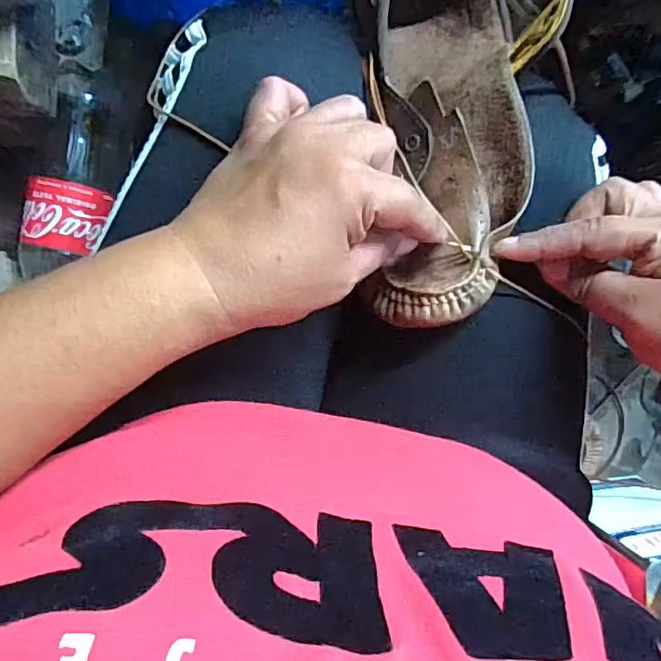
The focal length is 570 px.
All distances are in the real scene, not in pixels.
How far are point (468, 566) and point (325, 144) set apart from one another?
0.170 meters

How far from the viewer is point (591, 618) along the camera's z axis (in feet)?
0.545

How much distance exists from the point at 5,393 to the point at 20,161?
21.76 inches

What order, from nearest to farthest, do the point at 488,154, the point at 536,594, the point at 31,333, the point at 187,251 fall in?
the point at 536,594, the point at 31,333, the point at 187,251, the point at 488,154

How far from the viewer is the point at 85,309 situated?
0.695 ft

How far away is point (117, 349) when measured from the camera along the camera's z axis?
0.215 meters

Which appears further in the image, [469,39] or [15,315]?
[469,39]

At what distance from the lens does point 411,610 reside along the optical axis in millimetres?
162

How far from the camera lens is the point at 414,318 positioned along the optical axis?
0.966 ft

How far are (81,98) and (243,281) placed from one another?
20.17 inches

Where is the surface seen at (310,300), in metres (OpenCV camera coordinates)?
(-0.009, -0.012, 0.248)

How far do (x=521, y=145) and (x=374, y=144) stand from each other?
0.281ft

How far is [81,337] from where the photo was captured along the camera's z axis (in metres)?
0.210

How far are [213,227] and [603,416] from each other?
726 millimetres

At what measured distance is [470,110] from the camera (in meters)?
0.307

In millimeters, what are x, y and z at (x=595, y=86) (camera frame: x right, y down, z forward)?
(320, -294, 716)

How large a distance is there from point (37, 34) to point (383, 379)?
18.20 inches

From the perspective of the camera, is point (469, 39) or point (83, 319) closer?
point (83, 319)

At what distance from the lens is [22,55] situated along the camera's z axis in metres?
0.508

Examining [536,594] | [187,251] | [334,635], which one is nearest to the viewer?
[334,635]

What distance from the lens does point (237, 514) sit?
6.95 inches

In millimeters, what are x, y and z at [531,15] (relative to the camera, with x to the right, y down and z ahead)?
(194, -303, 576)

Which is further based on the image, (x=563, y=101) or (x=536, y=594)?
(x=563, y=101)
